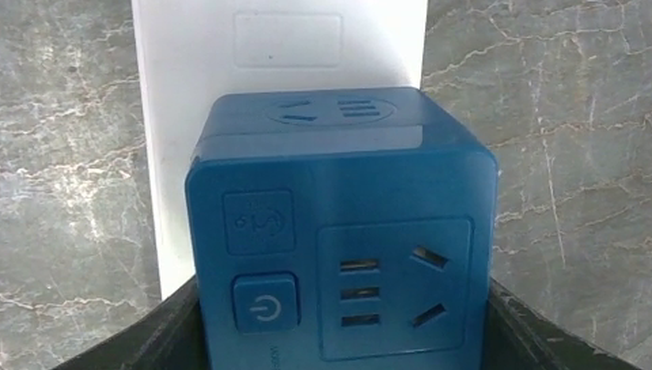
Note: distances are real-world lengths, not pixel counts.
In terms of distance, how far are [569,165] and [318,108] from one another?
13.0cm

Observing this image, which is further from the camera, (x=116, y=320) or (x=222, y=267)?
(x=116, y=320)

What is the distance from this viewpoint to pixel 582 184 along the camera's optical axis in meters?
0.232

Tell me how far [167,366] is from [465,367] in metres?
0.063

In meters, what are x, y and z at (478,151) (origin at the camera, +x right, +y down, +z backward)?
(0.029, -0.006, -0.110)

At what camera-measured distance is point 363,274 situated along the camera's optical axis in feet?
0.376

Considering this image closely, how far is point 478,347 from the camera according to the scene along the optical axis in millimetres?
123

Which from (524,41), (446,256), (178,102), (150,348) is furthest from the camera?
(524,41)

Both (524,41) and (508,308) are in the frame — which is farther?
(524,41)

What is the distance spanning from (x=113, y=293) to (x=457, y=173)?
14.7cm

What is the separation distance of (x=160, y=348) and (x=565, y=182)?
184 mm

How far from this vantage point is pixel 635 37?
0.214 metres

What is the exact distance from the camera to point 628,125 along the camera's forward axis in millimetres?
227

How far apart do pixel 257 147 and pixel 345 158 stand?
0.057 ft

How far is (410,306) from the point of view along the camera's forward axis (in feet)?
0.387

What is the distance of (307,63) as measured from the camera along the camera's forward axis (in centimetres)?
15.9

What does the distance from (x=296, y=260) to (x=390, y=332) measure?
26mm

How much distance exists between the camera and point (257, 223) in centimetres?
10.9

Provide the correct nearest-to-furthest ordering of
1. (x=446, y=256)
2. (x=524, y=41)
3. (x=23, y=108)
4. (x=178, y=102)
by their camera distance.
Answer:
(x=446, y=256), (x=178, y=102), (x=23, y=108), (x=524, y=41)

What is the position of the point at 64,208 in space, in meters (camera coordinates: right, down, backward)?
(-0.085, 0.008, -0.196)

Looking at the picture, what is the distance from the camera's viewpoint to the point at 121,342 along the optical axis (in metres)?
0.100

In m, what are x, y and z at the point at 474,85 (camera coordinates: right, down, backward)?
(0.053, -0.035, -0.208)
